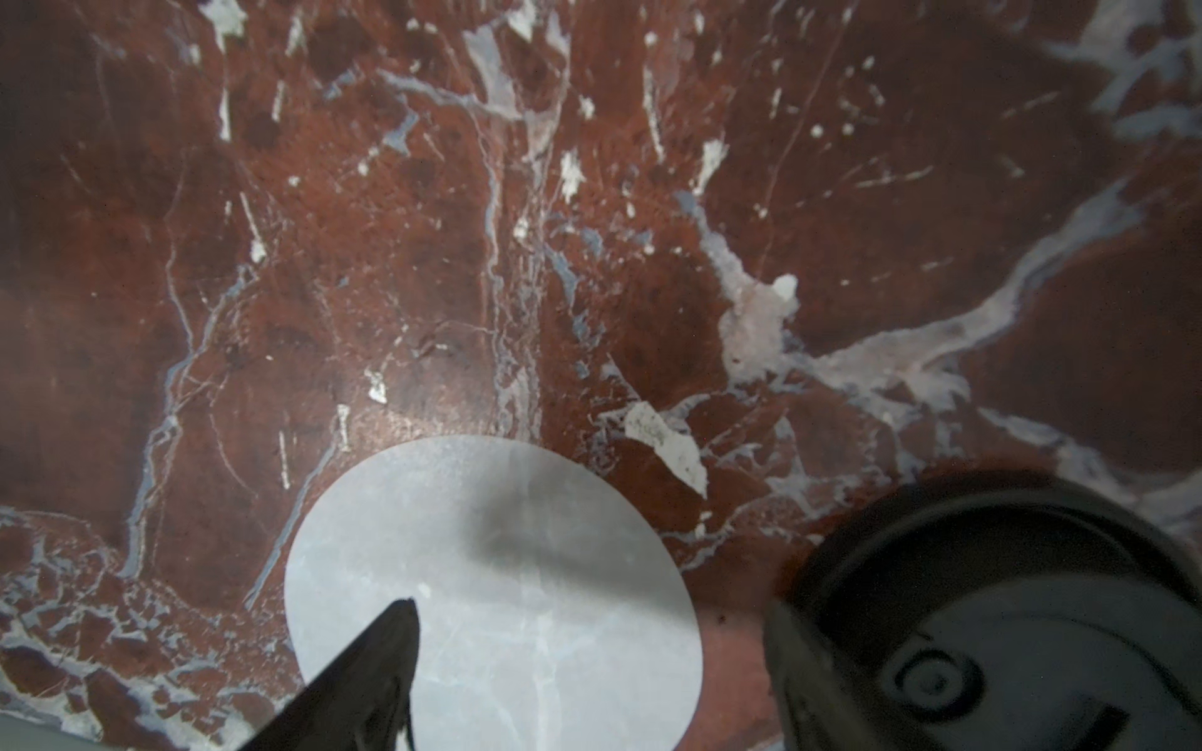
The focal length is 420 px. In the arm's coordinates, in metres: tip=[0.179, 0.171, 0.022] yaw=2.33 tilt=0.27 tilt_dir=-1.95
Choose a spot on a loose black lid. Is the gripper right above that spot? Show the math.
Loose black lid: at (1007, 617)
Where the gripper would land: (597, 569)
Error right in the image ~ 0.082 m
Error up in the image ~ 0.011 m, ignoring height (the point only appears below the landing spot because of the viewpoint)
Image right, in the arm's axes = (cos(yaw), sin(yaw)) = (cos(2.33), sin(2.33)) = (-0.688, 0.725)
Image up, in the arm's axes = (-sin(yaw), cos(yaw)) = (-0.725, -0.688)
Move = error right * image right + error up * image up = 0.082 * (-0.688, 0.725) + 0.011 * (-0.725, -0.688) = (-0.064, 0.052) m
Goal = tip + move = (0.179, 0.171) + (-0.064, 0.052) = (0.115, 0.223) m
Distance to move = sqrt((-0.064)**2 + 0.052**2) = 0.082 m
Lined up (within 0.02 m)? 0.082 >= 0.02, so no
